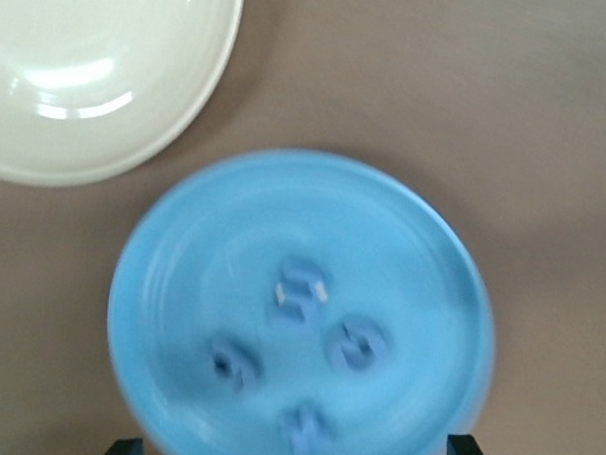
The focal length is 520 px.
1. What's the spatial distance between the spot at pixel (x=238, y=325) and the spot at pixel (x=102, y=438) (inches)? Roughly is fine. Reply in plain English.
Around 5 inches, point to point.
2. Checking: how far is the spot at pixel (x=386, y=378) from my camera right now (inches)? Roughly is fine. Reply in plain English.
The camera is 11 inches from the spot at pixel (x=386, y=378).
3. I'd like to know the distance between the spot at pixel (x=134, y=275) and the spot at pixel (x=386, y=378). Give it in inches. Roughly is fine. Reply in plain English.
Straight line: 6 inches.
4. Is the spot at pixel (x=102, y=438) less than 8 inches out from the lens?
No
